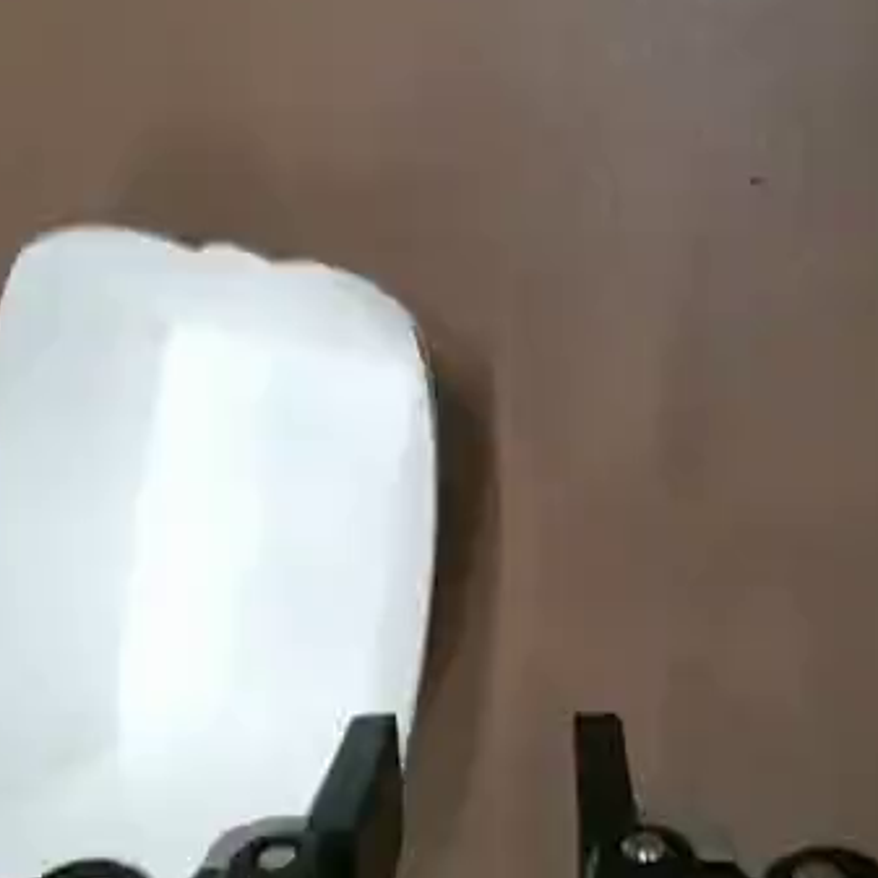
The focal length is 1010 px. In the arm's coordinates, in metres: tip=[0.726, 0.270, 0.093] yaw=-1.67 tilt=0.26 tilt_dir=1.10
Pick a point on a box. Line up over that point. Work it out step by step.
Box: at (191, 558)
Where the gripper would land: (596, 626)
Offset right in the picture: about -0.102 m
Offset up in the picture: about 0.014 m
Picture right, in the arm's axes = (cos(yaw), sin(yaw)) = (cos(-1.67), sin(-1.67)) = (-0.099, -0.995)
Picture up, in the arm's axes = (-sin(yaw), cos(yaw)) = (0.995, -0.099)
Move = offset right * picture right + offset up * picture up = -0.102 * (-0.099, -0.995) + 0.014 * (0.995, -0.099) = (0.024, 0.100) m
Target = tip + move = (0.726, 0.270) + (0.024, 0.100) = (0.750, 0.370) m
Length of the move = sqrt(0.024^2 + 0.100^2) = 0.103 m
Lined up to begin with (within 0.02 m)? 0.103 >= 0.02, so no
